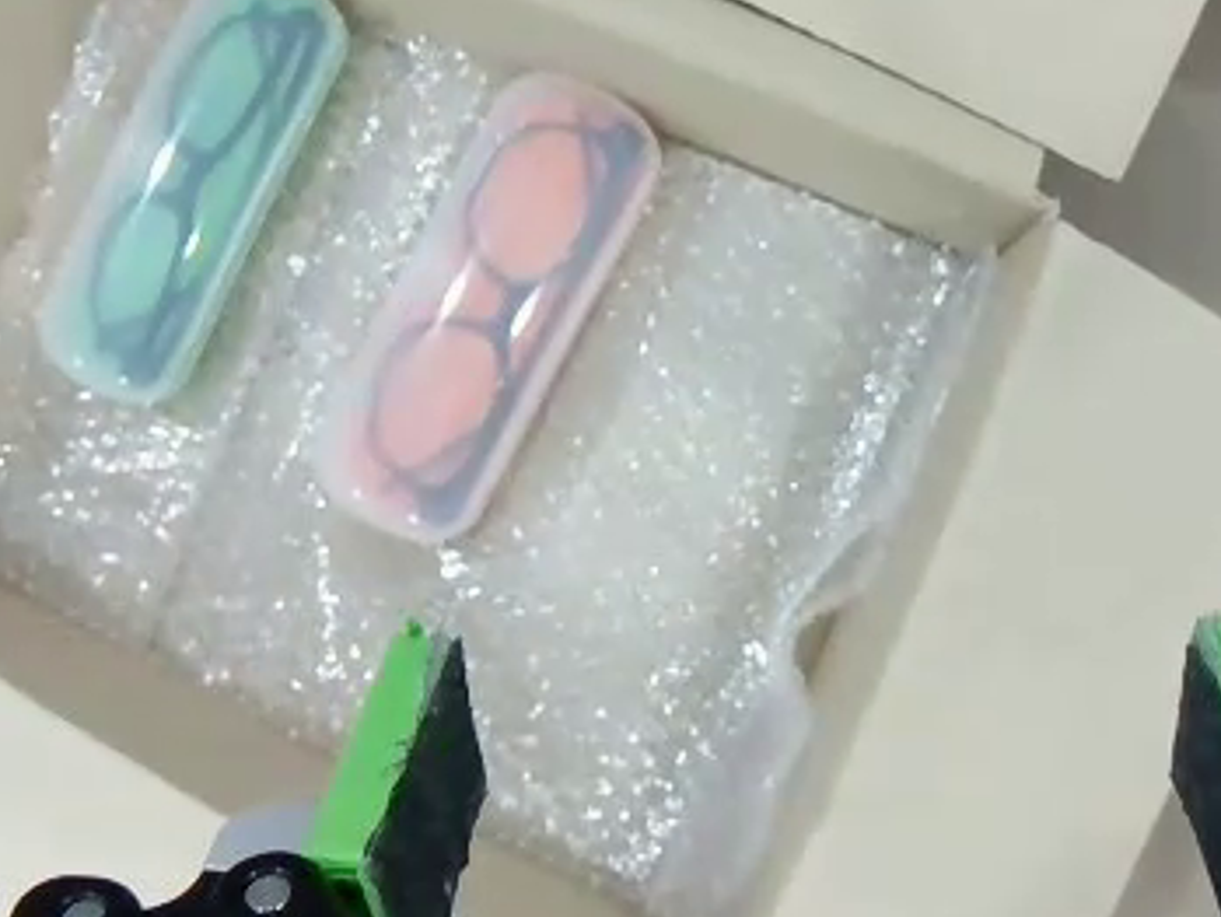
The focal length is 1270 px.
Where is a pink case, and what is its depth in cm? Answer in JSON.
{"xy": [516, 253], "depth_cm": 43.0}
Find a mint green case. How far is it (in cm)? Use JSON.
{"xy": [243, 75], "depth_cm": 42.9}
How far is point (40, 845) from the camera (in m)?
0.35
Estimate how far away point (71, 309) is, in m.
0.42
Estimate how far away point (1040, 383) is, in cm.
33.9
